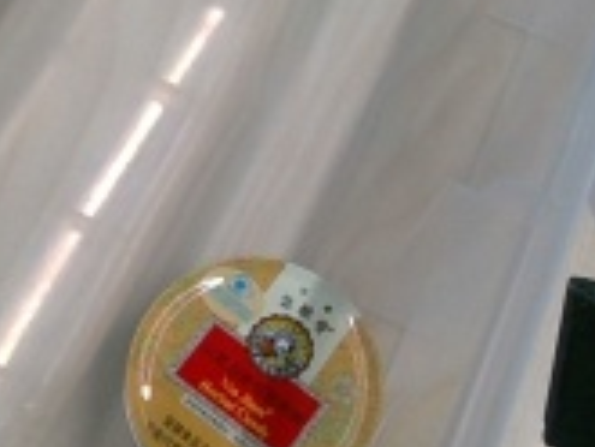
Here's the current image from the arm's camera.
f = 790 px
I want the one farther from the camera, the red label at (x=257, y=383) or the spot at (x=185, y=19). The spot at (x=185, y=19).
From the camera, how far is the spot at (x=347, y=257) in cm? 25.6 cm.
Tell me how far into the scene the spot at (x=135, y=373) sits, measured from the camera. Answer in cm. 20.7 cm.
Is the spot at (x=70, y=409) nearer to the camera than the spot at (x=531, y=246), or the other way round? The spot at (x=70, y=409).
What distance is there between the red label at (x=257, y=383) and the spot at (x=70, y=409) in cm? 6.1 cm.
The spot at (x=470, y=77) to the spot at (x=531, y=246), how far in cm? 6.5 cm.
Check whether the distance from the camera to the spot at (x=470, y=77) is below 20 cm. Return a boolean. False
Calculate the distance from the spot at (x=185, y=19) to the spot at (x=347, y=257). Answer in cm. 10.5 cm.
